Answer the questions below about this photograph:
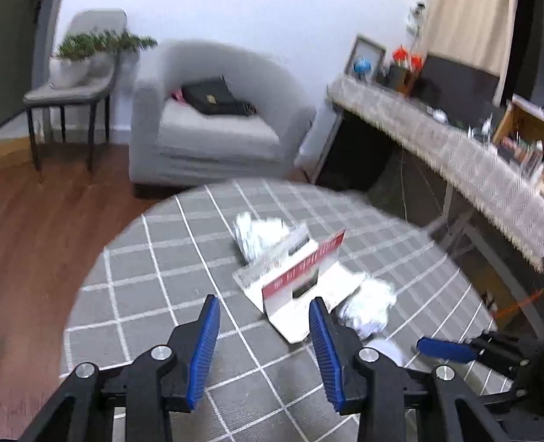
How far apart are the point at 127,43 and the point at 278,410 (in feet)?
4.605

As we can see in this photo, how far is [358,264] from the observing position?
28.3cm

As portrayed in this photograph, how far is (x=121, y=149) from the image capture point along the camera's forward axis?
1.335 metres

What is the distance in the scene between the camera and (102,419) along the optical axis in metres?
0.045

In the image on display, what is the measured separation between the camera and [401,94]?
1.437 meters

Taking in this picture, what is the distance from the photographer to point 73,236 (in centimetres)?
77.6

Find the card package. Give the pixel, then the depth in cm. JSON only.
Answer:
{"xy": [302, 278], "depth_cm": 18.7}

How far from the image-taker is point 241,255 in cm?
24.0

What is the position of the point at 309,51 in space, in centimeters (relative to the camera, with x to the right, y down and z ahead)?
(23.1, -101.3, 135.8)

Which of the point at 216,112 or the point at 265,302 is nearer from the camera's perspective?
the point at 265,302

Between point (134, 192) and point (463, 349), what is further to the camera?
point (134, 192)

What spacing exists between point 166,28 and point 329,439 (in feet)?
5.306

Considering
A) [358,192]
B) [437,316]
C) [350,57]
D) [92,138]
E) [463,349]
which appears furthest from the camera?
[358,192]

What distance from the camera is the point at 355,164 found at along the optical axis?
159.9cm

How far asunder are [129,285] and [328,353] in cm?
15.9

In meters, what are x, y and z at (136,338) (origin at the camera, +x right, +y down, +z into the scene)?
(-0.089, 0.076, 0.147)

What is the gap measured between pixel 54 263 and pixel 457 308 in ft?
3.418

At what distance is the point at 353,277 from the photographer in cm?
20.2
